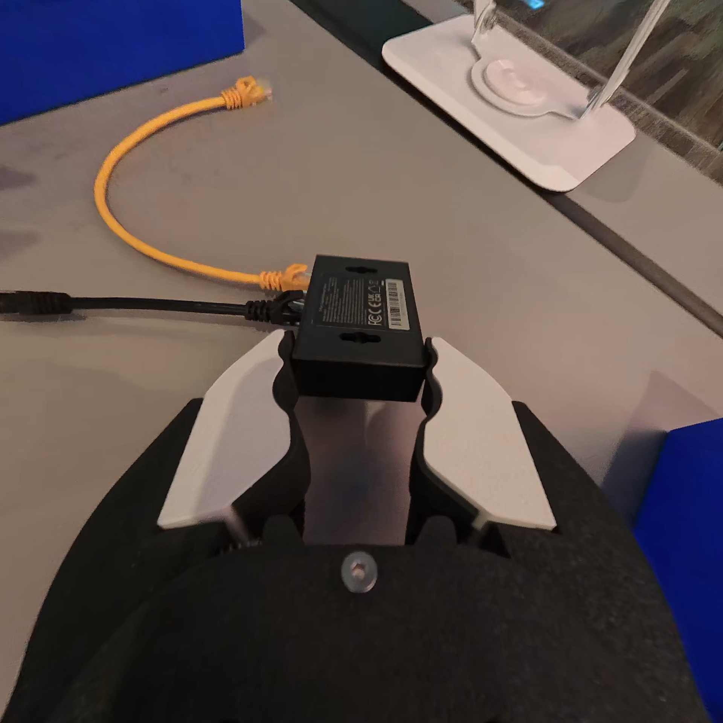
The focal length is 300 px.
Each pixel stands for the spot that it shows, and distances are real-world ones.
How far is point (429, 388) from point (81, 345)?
17.7 cm

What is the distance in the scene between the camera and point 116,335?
0.527 feet

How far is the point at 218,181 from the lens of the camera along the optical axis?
0.207m

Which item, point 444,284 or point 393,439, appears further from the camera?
point 444,284

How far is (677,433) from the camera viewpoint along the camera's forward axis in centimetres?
17.8

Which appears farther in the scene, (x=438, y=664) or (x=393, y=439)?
(x=393, y=439)

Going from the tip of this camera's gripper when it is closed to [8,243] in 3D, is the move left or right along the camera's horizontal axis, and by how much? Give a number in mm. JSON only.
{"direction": "left", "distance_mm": 197}

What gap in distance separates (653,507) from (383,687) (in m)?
0.195

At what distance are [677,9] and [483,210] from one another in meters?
4.247

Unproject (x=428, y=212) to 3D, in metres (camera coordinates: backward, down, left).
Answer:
(-0.225, -0.111, -0.050)

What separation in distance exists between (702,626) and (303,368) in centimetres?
17.1

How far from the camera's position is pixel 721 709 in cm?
9.1

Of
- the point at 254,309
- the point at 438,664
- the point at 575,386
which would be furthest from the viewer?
the point at 575,386

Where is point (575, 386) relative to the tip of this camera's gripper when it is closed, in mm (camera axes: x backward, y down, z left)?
(-47, 26, -135)

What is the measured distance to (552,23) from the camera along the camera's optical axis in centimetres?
202.3

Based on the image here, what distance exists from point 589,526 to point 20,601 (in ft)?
0.646

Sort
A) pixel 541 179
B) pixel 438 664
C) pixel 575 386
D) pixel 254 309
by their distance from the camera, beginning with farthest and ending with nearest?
1. pixel 541 179
2. pixel 575 386
3. pixel 254 309
4. pixel 438 664

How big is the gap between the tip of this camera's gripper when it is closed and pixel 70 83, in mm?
269

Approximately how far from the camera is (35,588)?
0.120 meters

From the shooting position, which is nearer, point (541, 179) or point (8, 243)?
point (8, 243)

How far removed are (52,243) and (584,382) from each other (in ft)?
1.077

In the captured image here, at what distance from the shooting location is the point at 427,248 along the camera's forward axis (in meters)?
0.213

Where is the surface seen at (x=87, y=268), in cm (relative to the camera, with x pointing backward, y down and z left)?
(-17.1, -5.2, 15.5)

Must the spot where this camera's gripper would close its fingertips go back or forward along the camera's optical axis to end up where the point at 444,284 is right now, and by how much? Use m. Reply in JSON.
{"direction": "forward", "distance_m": 0.061}

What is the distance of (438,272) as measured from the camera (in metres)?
0.207

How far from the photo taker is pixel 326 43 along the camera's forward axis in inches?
11.16

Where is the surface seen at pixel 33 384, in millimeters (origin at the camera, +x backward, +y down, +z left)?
(-146, 11, 158)
